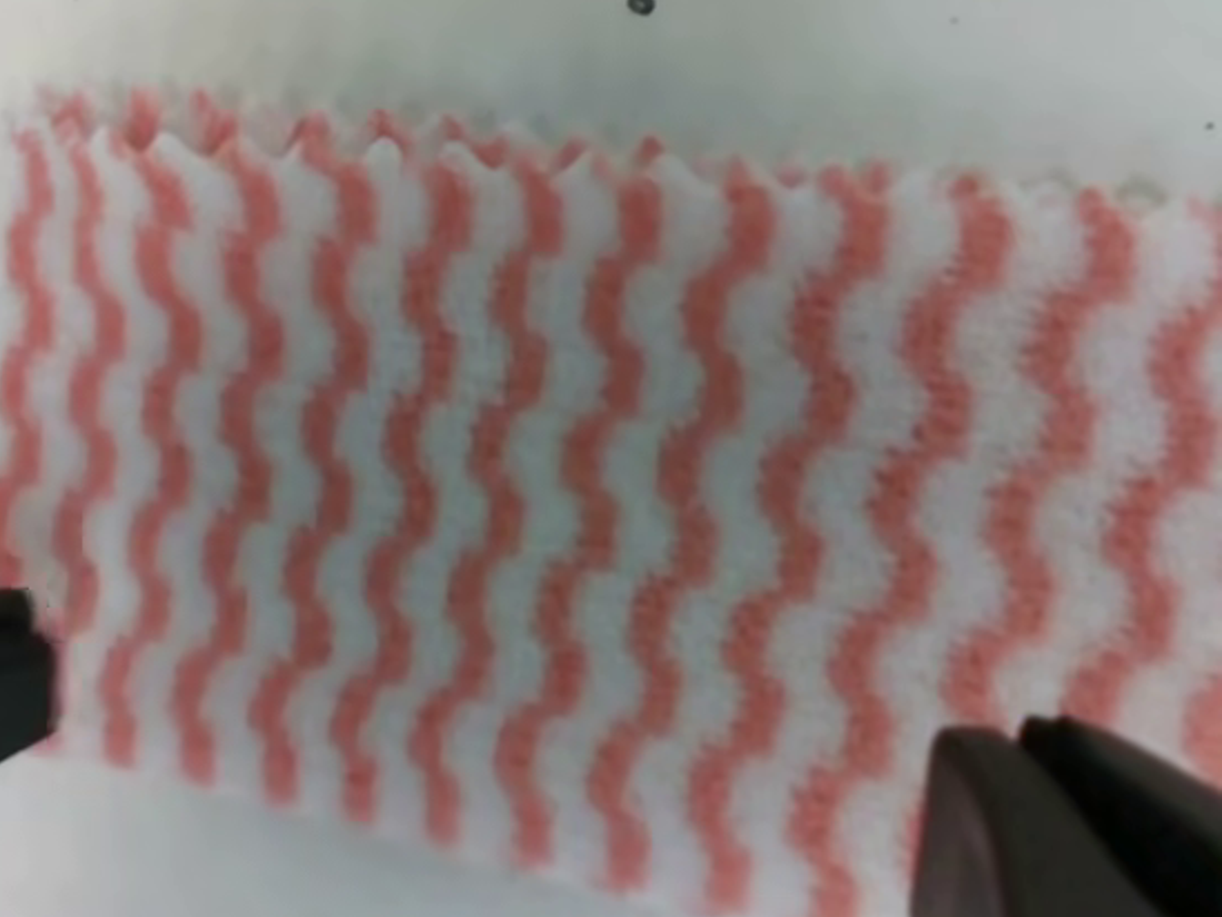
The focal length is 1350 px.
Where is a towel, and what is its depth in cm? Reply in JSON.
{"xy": [566, 510], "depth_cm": 19.9}
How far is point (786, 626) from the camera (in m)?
0.191
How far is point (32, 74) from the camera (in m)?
0.222
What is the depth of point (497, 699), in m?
0.205
